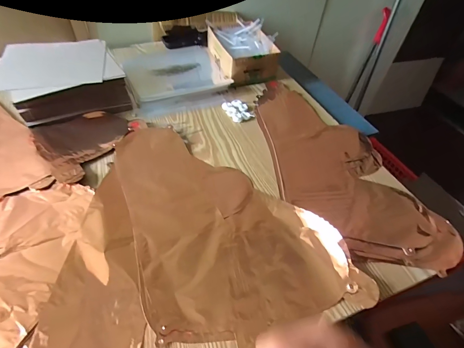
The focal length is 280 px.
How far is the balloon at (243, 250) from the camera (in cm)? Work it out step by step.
Edge pixels: (138, 287), (345, 287)
True size ~ 31.6 cm
Size in pixels = 345 - 138 = 207 px
Distance from the camera = focal length * true size / size in pixels = 280 * 31.6 / 207 = 42.7 cm
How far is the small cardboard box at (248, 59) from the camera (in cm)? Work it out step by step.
Edge pixels: (209, 52), (280, 52)
True size ~ 17.6 cm
Size in pixels = 280 - 209 = 71 px
Distance from the camera = focal length * true size / size in pixels = 280 * 17.6 / 71 = 69.4 cm
